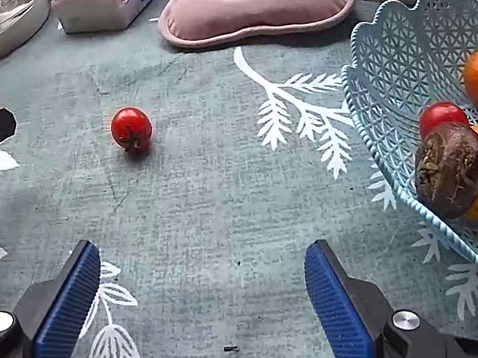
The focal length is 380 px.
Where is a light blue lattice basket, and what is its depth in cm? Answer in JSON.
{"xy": [409, 55], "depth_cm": 20.3}
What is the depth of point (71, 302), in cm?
8.8
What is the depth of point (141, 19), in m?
0.38
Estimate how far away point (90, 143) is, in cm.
25.9
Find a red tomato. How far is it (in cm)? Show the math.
Pixel: (130, 124)
Opposite edges: (131, 107), (131, 150)
Apparent span = 150 − 107 = 43 px
Physical span ≈ 2.7 cm
Depth = focal length × physical span ÷ apparent span = 380 × 2.7 ÷ 43 = 23.9 cm
